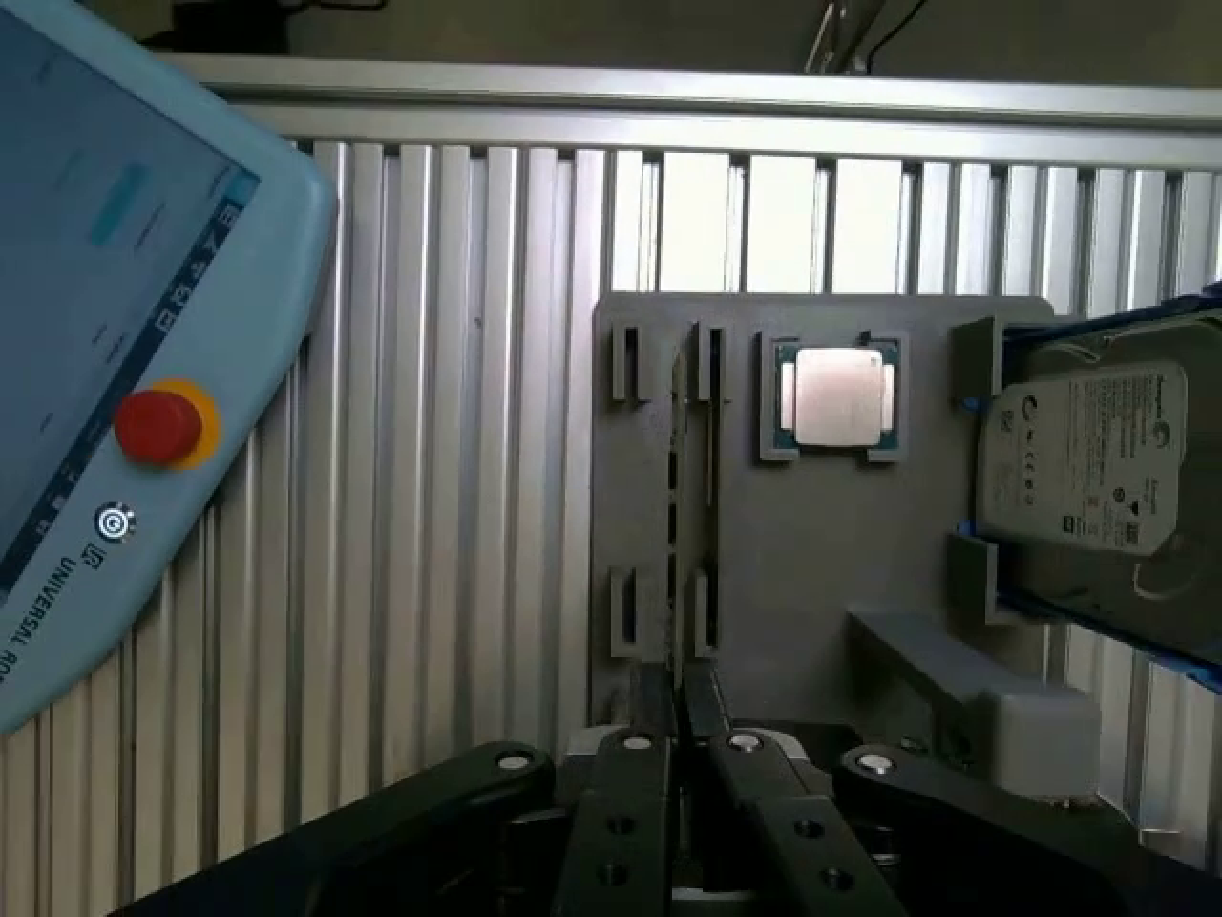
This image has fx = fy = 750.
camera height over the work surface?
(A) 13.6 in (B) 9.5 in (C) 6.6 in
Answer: (A) 13.6 in
